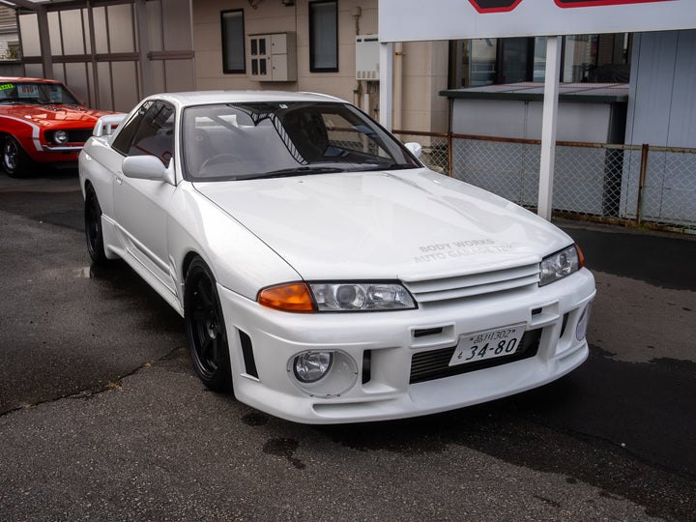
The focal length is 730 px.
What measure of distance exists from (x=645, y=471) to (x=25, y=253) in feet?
18.6

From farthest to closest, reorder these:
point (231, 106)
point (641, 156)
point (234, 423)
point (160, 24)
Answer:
point (160, 24) → point (641, 156) → point (231, 106) → point (234, 423)

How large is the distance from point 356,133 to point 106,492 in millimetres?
2838

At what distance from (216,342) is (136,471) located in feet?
2.54

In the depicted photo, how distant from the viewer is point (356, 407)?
2.98 m

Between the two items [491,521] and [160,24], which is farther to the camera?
[160,24]

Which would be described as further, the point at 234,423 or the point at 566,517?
the point at 234,423

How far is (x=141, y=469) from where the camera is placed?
9.64 ft

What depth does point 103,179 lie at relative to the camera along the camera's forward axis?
5.45 meters

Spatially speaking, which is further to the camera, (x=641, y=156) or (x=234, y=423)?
(x=641, y=156)

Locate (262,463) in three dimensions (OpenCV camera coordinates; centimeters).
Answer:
(-35, 84, 299)

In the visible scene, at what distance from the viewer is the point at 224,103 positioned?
14.8 feet

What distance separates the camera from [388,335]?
2855 mm

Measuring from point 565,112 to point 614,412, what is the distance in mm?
4950

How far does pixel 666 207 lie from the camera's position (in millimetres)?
7086

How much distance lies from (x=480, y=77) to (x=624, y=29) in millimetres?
5501

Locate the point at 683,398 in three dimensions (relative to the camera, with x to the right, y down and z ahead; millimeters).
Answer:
(1668, 684, 3602)

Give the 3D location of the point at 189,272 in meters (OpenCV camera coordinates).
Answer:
(-0.80, 0.06, 3.65)

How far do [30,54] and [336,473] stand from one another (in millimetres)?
18088

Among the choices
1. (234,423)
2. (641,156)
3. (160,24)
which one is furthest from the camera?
(160,24)

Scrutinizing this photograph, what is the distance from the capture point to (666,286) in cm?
545

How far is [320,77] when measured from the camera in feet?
39.5

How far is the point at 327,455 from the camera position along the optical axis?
10.0 ft
